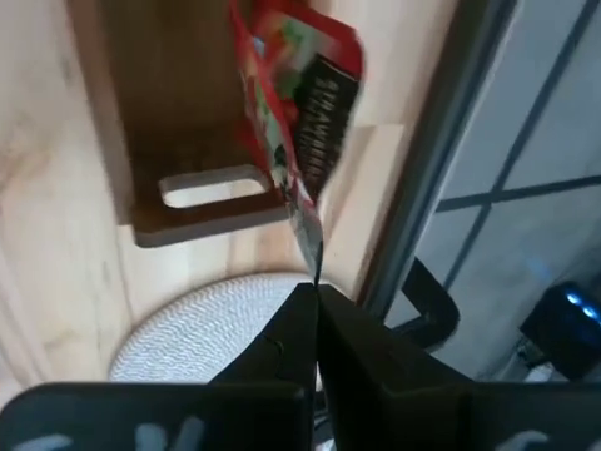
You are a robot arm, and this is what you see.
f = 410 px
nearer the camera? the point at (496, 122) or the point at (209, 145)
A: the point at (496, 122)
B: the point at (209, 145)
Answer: B: the point at (209, 145)
